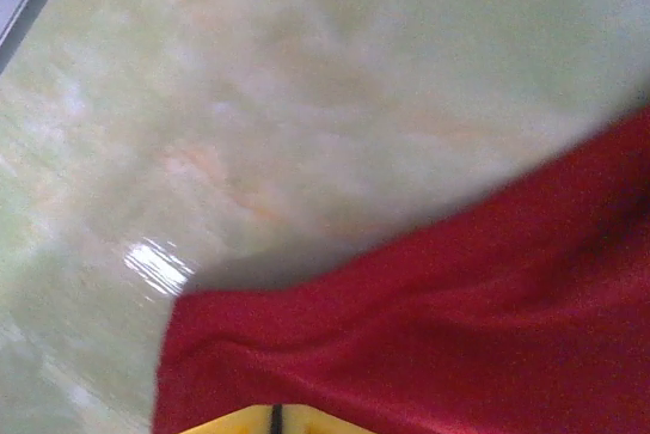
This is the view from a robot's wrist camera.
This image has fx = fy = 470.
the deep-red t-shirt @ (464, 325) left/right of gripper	Right.
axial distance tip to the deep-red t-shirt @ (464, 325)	4 centimeters.
